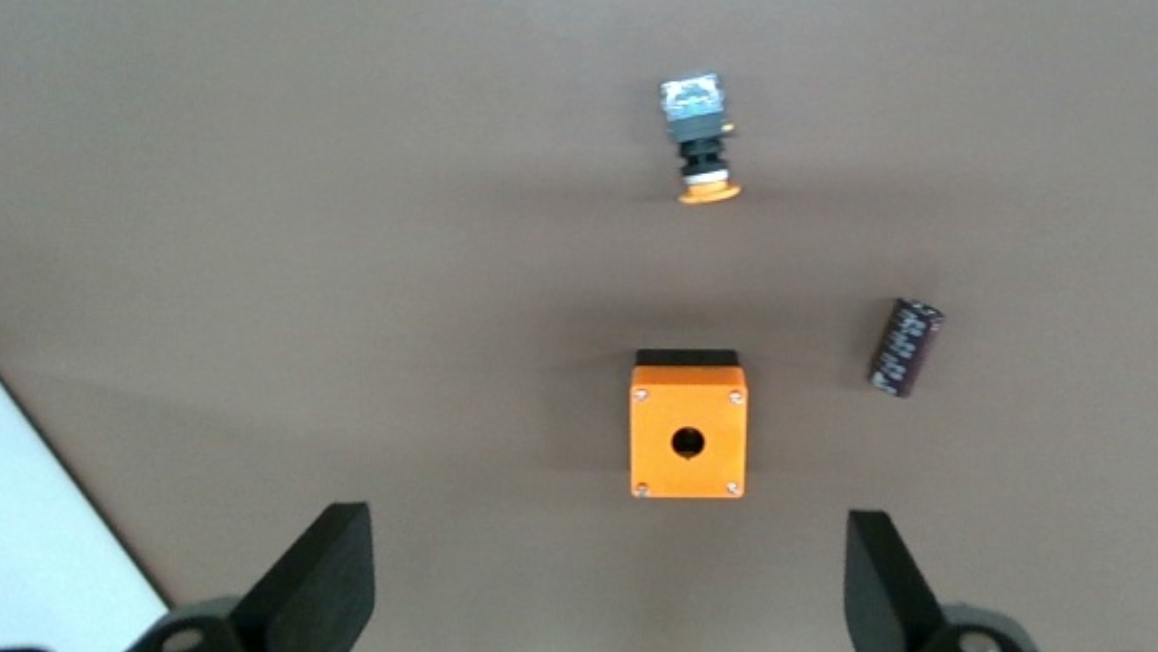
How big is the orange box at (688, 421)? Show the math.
True size ≈ 9.3 cm
Opposite edges: (686, 495), (690, 351)
Size in pixels = √((690 − 686)² + (495 − 351)²) = 144 px
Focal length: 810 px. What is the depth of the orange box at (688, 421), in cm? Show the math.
Depth = focal length × true size ÷ size in pixels = 810 × 9.3 ÷ 144 = 52.3 cm
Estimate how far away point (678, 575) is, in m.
0.60
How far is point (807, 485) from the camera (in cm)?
58.6
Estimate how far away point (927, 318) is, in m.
0.53
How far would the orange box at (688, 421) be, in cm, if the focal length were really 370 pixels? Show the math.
Depth = focal length × true size ÷ size in pixels = 370 × 9.3 ÷ 144 = 23.9 cm
